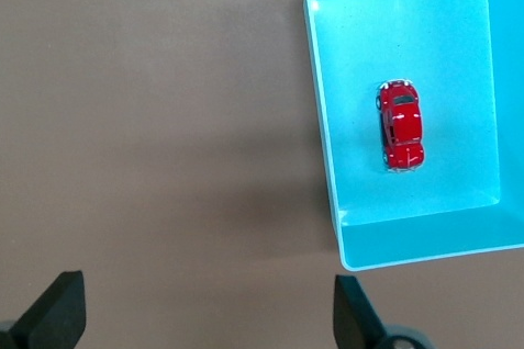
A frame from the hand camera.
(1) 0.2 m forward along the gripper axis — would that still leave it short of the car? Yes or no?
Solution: Yes.
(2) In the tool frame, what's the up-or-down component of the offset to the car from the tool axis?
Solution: Up by 0.060 m.
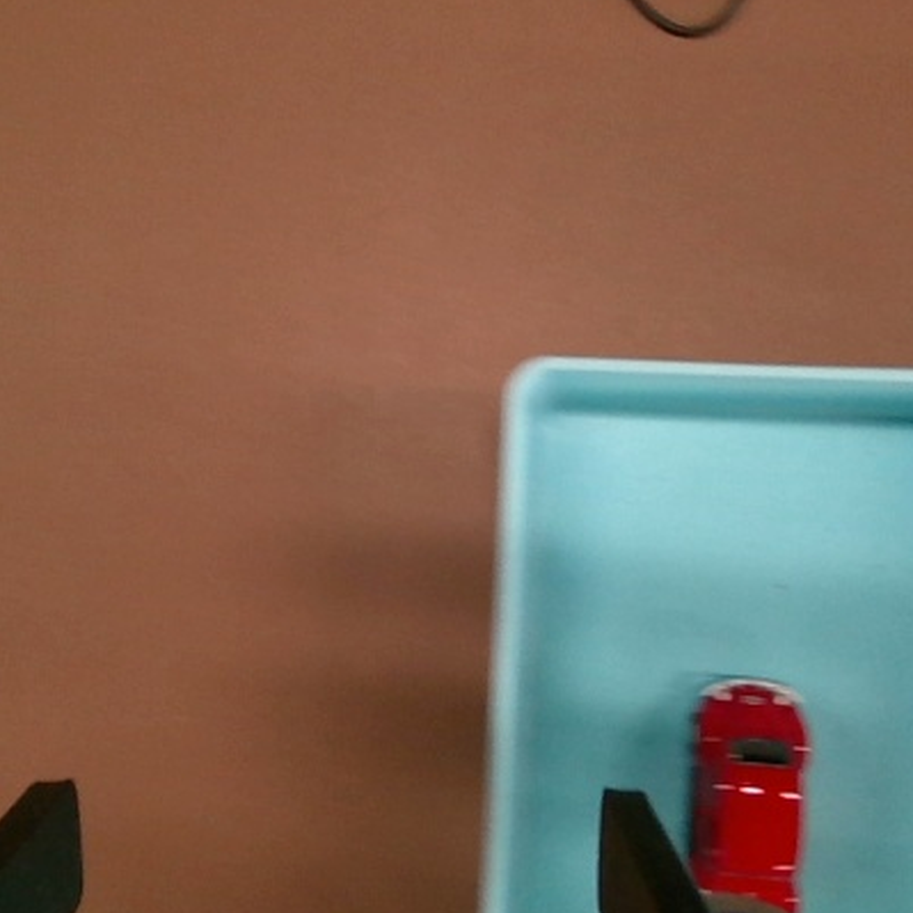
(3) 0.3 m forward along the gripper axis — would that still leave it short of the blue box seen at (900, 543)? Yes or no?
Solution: No.
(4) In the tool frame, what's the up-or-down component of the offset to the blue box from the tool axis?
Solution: Up by 0.011 m.
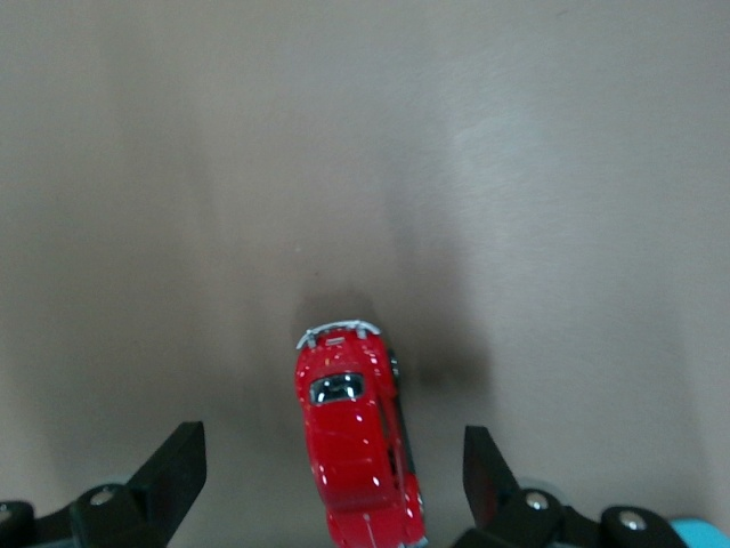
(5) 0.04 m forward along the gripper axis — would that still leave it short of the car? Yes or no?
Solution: No.
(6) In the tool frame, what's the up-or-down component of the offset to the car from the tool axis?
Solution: Up by 0.018 m.
